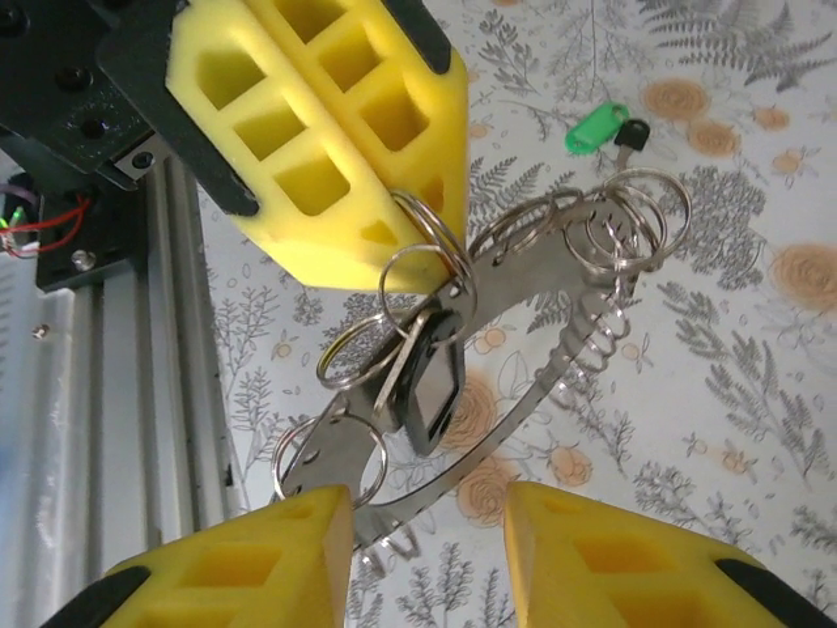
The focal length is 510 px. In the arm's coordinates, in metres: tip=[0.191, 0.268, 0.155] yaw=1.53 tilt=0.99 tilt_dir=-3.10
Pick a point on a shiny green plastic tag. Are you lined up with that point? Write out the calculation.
Shiny green plastic tag: at (603, 123)
Going straight down, the gripper lands at: (470, 573)
Gap right in the image: about 0.102 m
Gap up in the image: about 0.249 m
Image right, in the arm's axes = (cos(yaw), sin(yaw)) = (cos(1.53), sin(1.53)) = (0.041, 0.999)
Image up, in the arm's axes = (-sin(yaw), cos(yaw)) = (-0.999, 0.041)
Move = gap right * image right + gap up * image up = 0.102 * (0.041, 0.999) + 0.249 * (-0.999, 0.041) = (-0.245, 0.112) m
Target = tip + move = (0.191, 0.268) + (-0.245, 0.112) = (-0.054, 0.380) m
Length of the move = sqrt((-0.245)^2 + 0.112^2) = 0.269 m
Lined up (within 0.02 m)? 0.269 >= 0.02, so no
